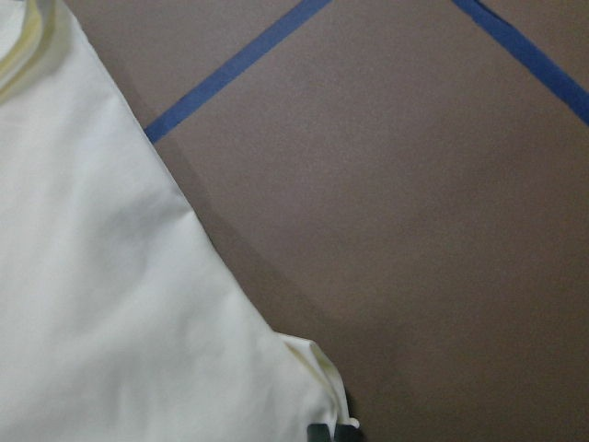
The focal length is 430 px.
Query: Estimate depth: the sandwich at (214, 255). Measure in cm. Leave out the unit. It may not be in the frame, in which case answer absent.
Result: absent
Query: Please determine how far apart pixel (319, 134) and the cloth at (92, 277) are. Measure in cm. Leave out the unit. It may not be in the frame, in which case answer absent.
Result: 12.2
